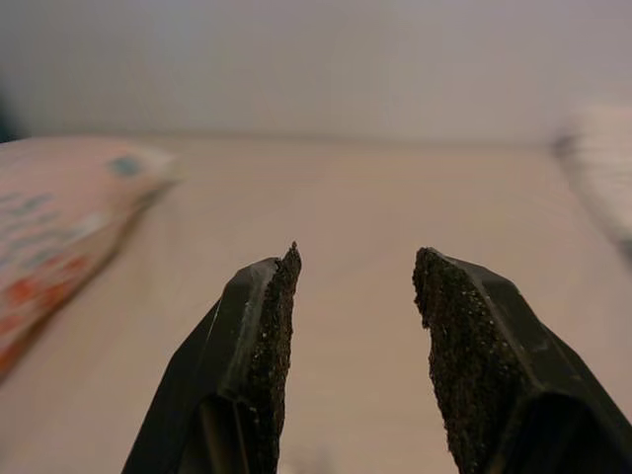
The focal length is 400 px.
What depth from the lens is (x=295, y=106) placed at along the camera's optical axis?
87.1cm

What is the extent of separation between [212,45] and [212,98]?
109mm

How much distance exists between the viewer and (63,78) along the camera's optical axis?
904 mm

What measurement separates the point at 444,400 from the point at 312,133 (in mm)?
860

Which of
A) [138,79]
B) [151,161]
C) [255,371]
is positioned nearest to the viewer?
[255,371]

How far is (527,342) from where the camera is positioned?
6.3 cm

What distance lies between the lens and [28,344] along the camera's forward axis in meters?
0.496

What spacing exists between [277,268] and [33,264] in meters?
0.500

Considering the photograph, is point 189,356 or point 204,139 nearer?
point 189,356

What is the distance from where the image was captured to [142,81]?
2.895 ft

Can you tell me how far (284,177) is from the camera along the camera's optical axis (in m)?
0.787

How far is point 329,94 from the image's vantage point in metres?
0.848

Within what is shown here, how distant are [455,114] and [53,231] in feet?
2.455

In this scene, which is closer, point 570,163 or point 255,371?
point 255,371

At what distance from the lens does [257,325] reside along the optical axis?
6.9 centimetres

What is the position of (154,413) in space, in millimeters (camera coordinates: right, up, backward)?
(-24, -27, -60)

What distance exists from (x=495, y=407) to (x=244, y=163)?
0.800m

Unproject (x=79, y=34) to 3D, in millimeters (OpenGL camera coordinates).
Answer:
(-499, 421, -841)

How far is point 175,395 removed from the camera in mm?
61

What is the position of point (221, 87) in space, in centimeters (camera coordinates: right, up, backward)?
(-20.5, 31.7, -86.7)

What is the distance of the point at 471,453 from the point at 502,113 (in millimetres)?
885

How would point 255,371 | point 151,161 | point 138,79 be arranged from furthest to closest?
point 138,79 → point 151,161 → point 255,371

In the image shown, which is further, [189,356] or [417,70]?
[417,70]
